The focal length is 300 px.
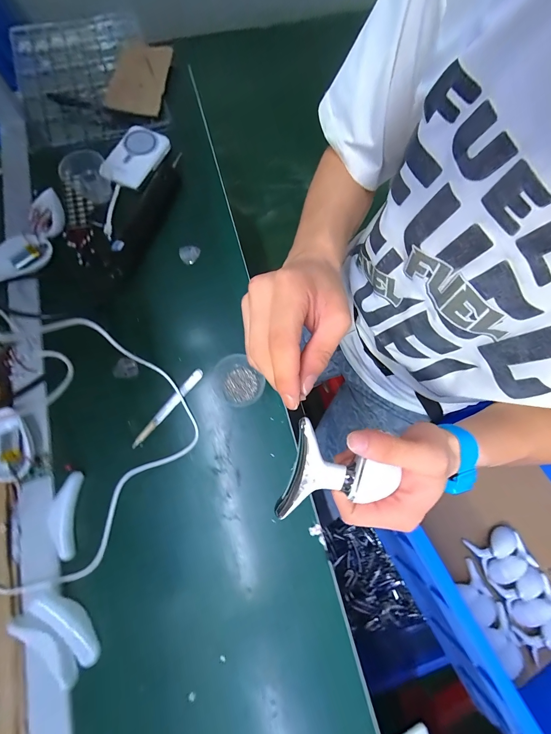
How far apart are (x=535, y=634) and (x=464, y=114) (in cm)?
99.2

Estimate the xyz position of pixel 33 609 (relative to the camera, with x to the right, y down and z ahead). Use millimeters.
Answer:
(-259, 260, 332)

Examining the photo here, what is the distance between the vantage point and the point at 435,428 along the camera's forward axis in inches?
10.11

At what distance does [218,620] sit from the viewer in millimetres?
347

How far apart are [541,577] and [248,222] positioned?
1484mm

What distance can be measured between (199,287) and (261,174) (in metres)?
1.012

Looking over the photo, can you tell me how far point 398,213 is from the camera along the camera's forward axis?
26.3cm

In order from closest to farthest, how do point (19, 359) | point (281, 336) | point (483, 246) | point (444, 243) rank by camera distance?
1. point (281, 336)
2. point (483, 246)
3. point (444, 243)
4. point (19, 359)

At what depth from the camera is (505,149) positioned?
0.177 metres

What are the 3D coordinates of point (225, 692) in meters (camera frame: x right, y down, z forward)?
(-0.052, 0.348, 0.328)

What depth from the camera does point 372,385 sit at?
518 millimetres

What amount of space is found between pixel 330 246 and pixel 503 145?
0.134 m

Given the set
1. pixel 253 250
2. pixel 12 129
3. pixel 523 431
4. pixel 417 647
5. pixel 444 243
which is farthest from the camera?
pixel 253 250

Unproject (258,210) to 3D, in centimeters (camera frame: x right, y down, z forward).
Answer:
(-7.2, -70.8, 131.0)

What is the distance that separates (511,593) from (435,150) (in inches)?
35.48

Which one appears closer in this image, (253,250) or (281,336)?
(281,336)

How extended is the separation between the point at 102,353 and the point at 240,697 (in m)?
0.436

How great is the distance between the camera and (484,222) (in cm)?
20.6

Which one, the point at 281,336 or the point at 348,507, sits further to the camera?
the point at 348,507

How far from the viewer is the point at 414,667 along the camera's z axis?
2.253ft

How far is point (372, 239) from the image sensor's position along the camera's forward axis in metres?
0.315

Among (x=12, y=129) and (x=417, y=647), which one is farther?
(x=417, y=647)

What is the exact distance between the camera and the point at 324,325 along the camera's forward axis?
21.6 centimetres
